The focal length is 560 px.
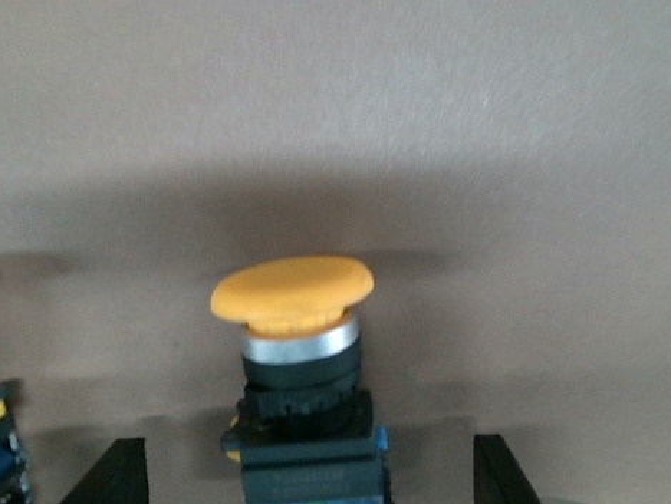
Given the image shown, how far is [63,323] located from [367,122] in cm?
10.1

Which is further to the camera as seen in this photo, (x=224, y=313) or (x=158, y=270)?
(x=158, y=270)

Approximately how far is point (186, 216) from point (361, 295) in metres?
0.055

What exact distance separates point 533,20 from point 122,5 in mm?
107

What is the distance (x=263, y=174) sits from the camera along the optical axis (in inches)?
5.92

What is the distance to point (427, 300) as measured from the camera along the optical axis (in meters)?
0.154

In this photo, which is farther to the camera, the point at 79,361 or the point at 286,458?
the point at 79,361

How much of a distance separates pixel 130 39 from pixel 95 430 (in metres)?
0.110

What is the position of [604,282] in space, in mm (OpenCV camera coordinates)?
(74, 8, 152)

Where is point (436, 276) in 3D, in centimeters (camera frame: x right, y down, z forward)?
(2.8, 0.7, 15.3)

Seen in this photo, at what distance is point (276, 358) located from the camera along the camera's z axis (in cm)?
12.9

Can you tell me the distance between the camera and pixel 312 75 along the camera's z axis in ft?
0.479

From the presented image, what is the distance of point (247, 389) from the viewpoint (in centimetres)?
13.4

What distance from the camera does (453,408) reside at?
0.159m

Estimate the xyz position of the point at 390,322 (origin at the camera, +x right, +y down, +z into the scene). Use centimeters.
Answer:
(1.5, 2.0, 15.6)

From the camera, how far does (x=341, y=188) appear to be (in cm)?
15.0

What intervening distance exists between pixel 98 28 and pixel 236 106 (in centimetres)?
4.1

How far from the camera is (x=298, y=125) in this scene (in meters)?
0.148

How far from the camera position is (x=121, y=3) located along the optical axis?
0.145 meters

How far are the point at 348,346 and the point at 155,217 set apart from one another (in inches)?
2.53

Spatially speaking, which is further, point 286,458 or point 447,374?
point 447,374
